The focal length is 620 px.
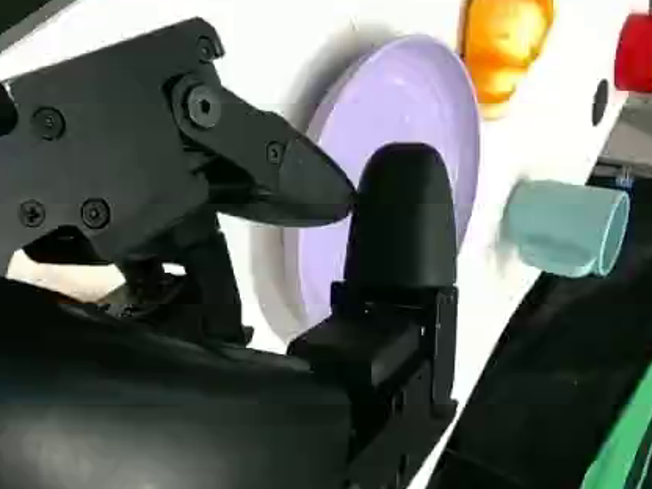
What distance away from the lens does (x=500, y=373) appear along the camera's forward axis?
99.1cm

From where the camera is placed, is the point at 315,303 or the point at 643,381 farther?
the point at 643,381

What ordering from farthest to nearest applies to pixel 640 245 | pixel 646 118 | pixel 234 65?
pixel 646 118 → pixel 640 245 → pixel 234 65

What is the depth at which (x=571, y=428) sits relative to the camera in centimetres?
87.7

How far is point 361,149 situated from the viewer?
1.181 ft

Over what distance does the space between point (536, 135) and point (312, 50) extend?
34.7 cm

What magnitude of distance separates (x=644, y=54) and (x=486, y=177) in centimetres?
36.2

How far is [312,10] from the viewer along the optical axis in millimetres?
309

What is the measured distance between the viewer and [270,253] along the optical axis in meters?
0.317

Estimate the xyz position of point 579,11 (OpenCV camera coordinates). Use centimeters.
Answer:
(25.2, -23.3, 60.2)

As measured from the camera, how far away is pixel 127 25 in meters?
0.234

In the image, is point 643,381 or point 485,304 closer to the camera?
point 485,304

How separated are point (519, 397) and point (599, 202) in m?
0.498

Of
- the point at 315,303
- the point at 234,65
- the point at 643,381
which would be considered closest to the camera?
the point at 234,65

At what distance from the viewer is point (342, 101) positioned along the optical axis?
1.007ft

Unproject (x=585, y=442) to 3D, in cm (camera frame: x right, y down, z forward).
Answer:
(37.2, 28.6, 85.4)

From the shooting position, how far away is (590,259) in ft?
1.744

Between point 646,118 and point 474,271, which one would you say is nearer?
point 474,271

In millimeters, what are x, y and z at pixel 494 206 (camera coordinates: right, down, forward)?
(152, -35, 548)

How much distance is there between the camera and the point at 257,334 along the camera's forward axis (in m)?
0.324

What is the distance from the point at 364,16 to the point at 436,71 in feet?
0.232

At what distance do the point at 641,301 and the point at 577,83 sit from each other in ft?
1.616

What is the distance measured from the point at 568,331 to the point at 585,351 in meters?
0.049
